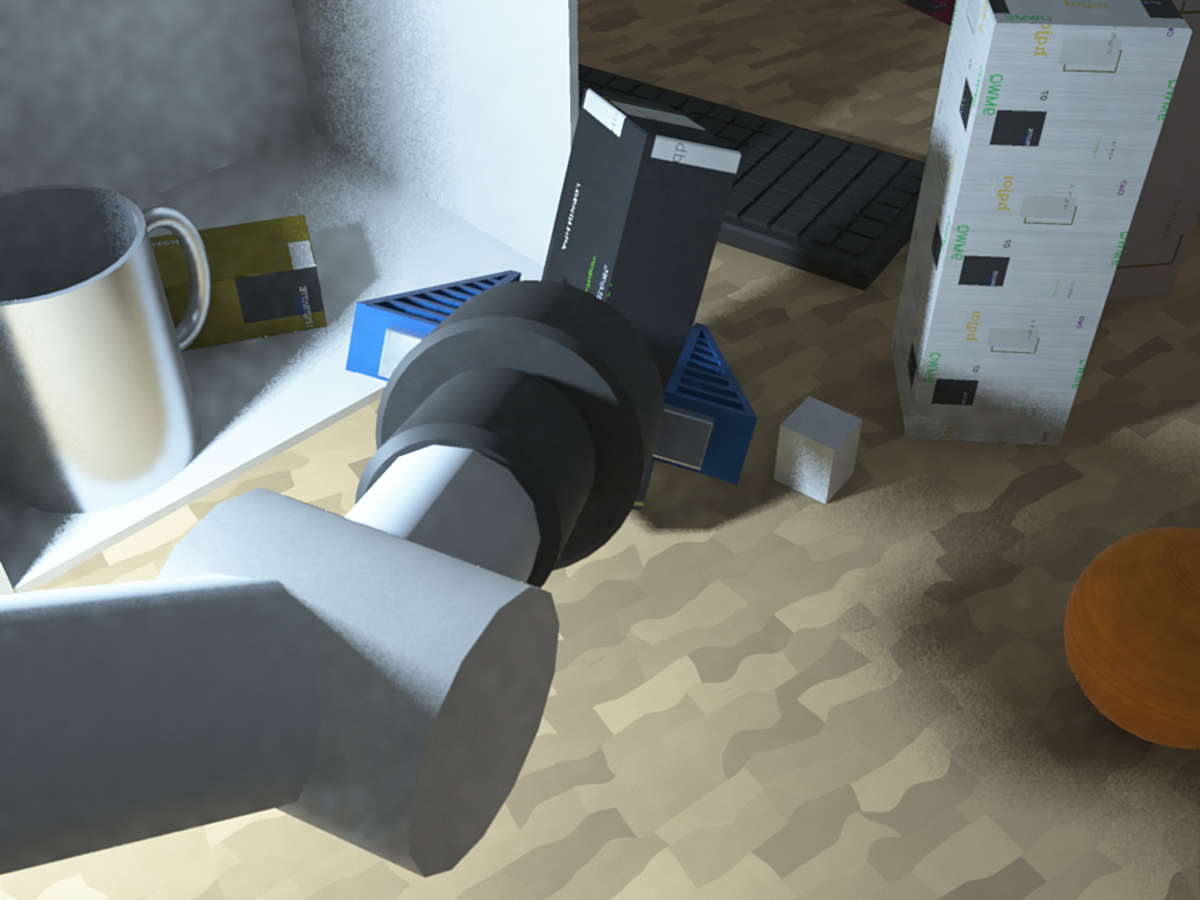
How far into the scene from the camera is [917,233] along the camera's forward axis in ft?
1.96

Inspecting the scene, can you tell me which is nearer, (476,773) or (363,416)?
(476,773)

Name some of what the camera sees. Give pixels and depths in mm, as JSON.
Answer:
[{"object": "mug", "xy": [93, 349], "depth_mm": 509}]

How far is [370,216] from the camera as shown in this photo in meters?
0.74

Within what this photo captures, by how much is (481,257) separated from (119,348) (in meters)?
0.24

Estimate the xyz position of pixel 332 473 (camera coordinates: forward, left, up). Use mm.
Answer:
(584, 123, -11)

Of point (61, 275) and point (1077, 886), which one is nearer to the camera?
point (1077, 886)

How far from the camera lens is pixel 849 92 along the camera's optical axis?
2.856ft

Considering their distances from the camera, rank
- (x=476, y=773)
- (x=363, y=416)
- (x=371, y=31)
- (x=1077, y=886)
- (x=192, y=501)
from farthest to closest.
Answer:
(x=371, y=31) → (x=363, y=416) → (x=192, y=501) → (x=1077, y=886) → (x=476, y=773)

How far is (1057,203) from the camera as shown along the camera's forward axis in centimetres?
51.3

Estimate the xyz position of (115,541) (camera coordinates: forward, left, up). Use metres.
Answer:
(0.550, 0.210, -0.040)

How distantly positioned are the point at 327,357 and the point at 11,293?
5.79 inches

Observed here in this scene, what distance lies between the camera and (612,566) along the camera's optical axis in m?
0.54

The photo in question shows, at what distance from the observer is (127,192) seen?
29.35 inches

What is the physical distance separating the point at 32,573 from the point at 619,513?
11.70 inches

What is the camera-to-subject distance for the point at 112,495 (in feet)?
1.82

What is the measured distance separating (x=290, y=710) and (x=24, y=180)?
1.912ft

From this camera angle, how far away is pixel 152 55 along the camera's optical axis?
0.71 metres
